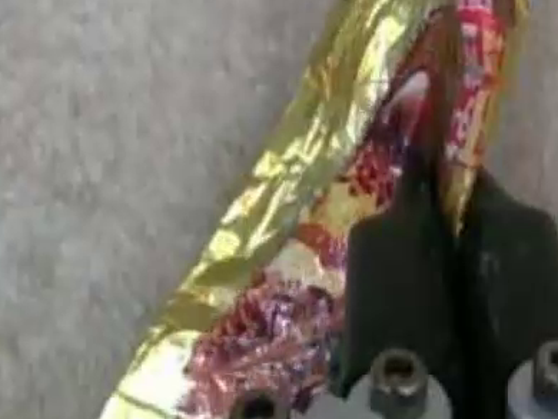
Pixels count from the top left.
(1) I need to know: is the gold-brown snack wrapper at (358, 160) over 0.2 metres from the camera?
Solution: No
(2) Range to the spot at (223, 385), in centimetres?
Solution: Approximately 13.7 centimetres.
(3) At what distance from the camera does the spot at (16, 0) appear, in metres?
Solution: The camera is 0.176 metres from the spot at (16, 0).
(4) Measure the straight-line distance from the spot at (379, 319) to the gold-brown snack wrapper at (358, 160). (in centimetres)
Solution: ~4.1 centimetres
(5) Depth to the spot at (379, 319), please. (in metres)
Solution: 0.101 metres or so.
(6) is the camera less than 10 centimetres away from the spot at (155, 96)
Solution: No
